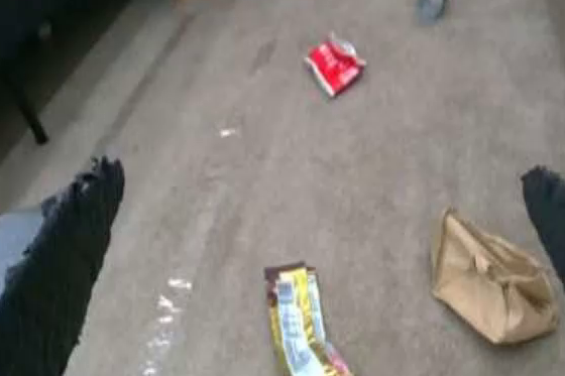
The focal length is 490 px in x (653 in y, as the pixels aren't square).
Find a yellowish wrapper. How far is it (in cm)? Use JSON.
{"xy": [306, 330], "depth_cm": 66.5}
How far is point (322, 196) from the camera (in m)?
0.840
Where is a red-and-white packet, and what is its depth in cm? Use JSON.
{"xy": [335, 65], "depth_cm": 107.1}
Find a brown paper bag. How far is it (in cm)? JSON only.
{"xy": [494, 283], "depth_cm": 57.7}
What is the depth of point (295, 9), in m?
1.358
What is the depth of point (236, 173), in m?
0.947
